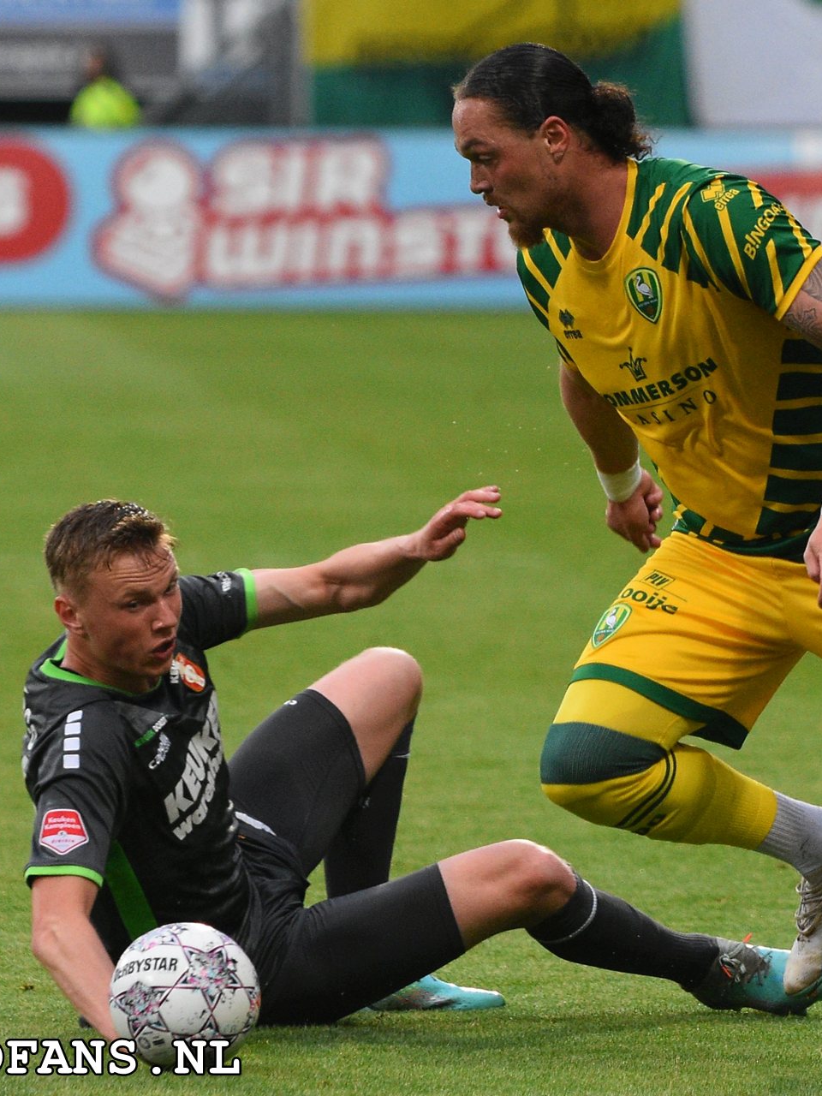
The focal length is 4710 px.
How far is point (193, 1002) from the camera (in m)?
8.62
